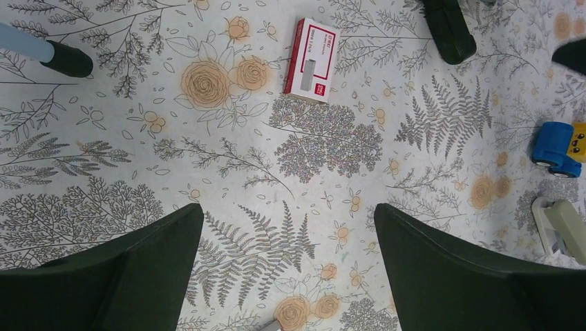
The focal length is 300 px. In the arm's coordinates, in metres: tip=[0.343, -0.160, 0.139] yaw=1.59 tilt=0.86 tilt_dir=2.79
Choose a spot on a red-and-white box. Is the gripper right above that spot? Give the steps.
Red-and-white box: at (312, 65)
Going straight down, the gripper lands at: (236, 177)
Offset right in the image: about 0.064 m
Offset up in the image: about 0.100 m
Image right, in the arm's axes = (cos(yaw), sin(yaw)) = (cos(1.59), sin(1.59)) = (-0.019, 1.000)
Image up, in the arm's axes = (-sin(yaw), cos(yaw)) = (-1.000, -0.019)
Move = offset right * image right + offset up * image up = 0.064 * (-0.019, 1.000) + 0.100 * (-1.000, -0.019) = (-0.101, 0.062) m
New position = tip + move = (0.343, -0.160) + (-0.101, 0.062) = (0.242, -0.098) m
Length of the move = sqrt((-0.101)^2 + 0.062^2) = 0.119 m
Lined up (within 0.02 m)? 0.119 >= 0.02, so no
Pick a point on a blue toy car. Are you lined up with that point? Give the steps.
Blue toy car: at (550, 156)
Going straight down, the gripper lands at: (236, 177)
Offset right in the image: about 0.417 m
Offset up in the image: about 0.014 m
Image right, in the arm's axes = (cos(yaw), sin(yaw)) = (cos(1.59), sin(1.59)) = (-0.019, 1.000)
Image up, in the arm's axes = (-sin(yaw), cos(yaw)) = (-1.000, -0.019)
Move = offset right * image right + offset up * image up = 0.417 * (-0.019, 1.000) + 0.014 * (-1.000, -0.019) = (-0.022, 0.417) m
New position = tip + move = (0.343, -0.160) + (-0.022, 0.417) = (0.321, 0.257) m
Length of the move = sqrt((-0.022)^2 + 0.417^2) = 0.418 m
Lined up (within 0.02 m)? 0.418 >= 0.02, so no
